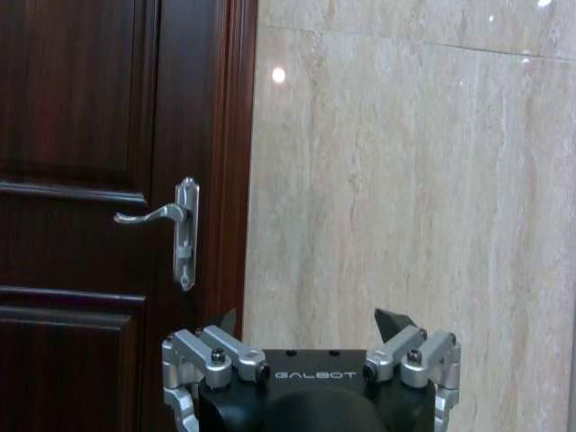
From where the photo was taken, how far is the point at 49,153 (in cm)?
51.7

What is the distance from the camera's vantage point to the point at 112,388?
526mm

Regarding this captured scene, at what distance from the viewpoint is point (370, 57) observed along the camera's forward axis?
1.422 ft

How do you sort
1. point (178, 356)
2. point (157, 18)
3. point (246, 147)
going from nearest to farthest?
point (178, 356)
point (246, 147)
point (157, 18)

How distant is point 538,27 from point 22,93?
2.821 ft

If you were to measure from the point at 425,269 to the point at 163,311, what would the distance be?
0.449m

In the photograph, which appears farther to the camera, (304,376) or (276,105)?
(276,105)

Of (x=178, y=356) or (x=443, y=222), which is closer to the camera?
(x=178, y=356)

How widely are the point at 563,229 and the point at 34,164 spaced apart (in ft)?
2.915

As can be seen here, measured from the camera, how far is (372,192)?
0.436 metres

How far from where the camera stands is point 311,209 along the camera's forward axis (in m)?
0.433

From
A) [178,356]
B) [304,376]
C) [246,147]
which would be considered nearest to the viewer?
[304,376]

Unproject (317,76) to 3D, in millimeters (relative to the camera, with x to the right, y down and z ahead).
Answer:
(39, -160, 431)

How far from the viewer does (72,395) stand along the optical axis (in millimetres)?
525

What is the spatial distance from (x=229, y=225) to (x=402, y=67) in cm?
31.2

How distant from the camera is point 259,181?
43.0 centimetres

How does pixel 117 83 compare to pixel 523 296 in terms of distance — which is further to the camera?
pixel 117 83

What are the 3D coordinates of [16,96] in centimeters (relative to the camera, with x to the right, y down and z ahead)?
(-48.7, -16.4, 51.4)

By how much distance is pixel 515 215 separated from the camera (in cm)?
44.6

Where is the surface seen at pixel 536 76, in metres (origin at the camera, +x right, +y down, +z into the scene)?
(0.376, -0.164, 0.443)

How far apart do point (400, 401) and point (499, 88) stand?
472 mm

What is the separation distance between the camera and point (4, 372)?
1.709ft

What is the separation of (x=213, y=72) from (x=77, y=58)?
0.956 ft
